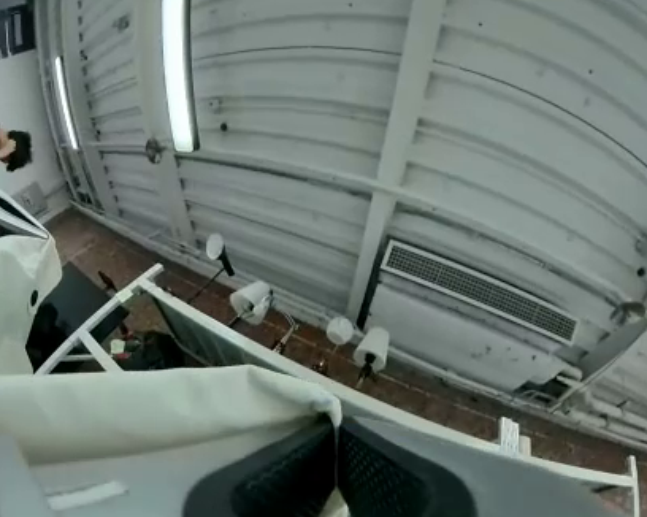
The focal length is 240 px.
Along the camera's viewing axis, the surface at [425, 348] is 1.4 meters out.
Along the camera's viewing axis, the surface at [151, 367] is 0.9 meters out.
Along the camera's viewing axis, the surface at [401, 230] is 1.5 meters out.
